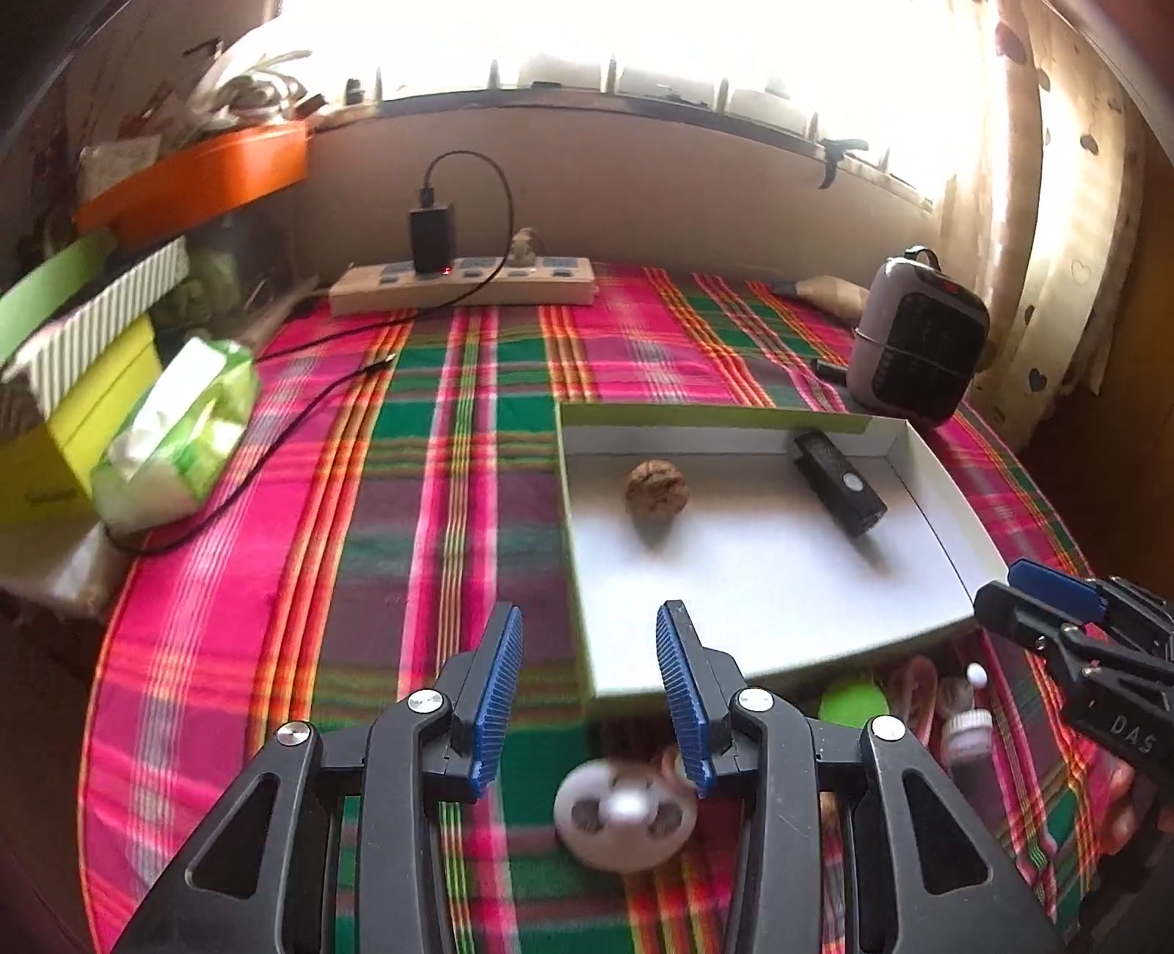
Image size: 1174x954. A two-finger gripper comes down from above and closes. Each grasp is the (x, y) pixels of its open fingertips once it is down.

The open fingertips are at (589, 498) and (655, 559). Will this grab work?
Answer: No

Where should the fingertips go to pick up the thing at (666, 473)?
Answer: [[591, 514], [707, 498]]

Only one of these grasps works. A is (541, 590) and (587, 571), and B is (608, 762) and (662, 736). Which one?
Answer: A

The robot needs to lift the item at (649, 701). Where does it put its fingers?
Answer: [[539, 673], [618, 634]]

